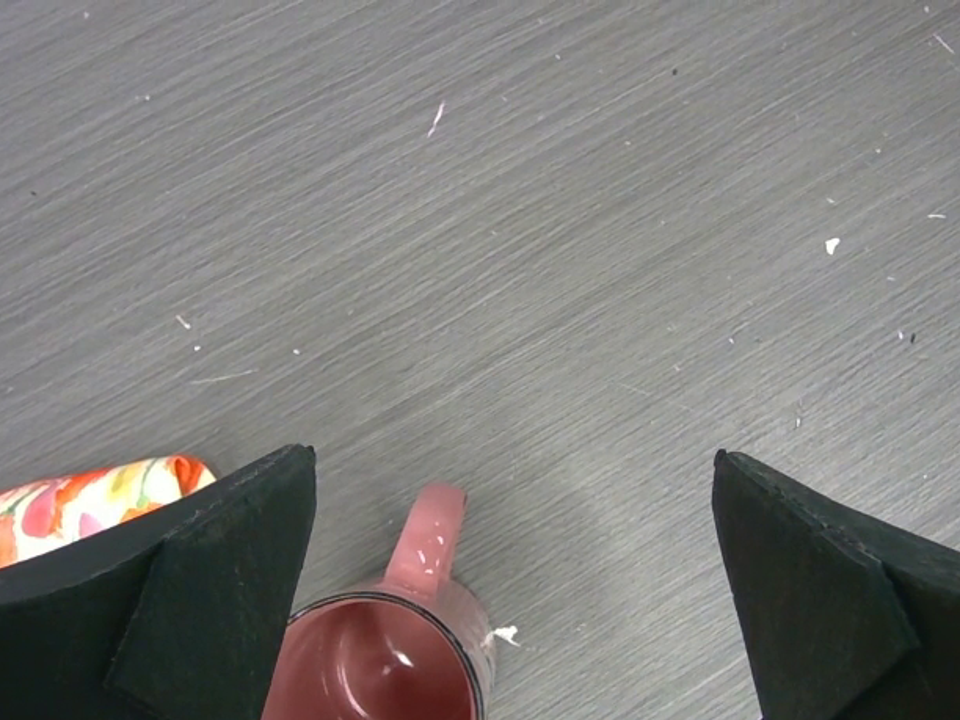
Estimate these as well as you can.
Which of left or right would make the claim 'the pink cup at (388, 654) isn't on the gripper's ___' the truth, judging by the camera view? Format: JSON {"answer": "right"}
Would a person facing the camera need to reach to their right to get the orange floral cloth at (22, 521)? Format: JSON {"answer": "yes"}
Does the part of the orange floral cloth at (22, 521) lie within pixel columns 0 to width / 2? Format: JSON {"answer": "yes"}
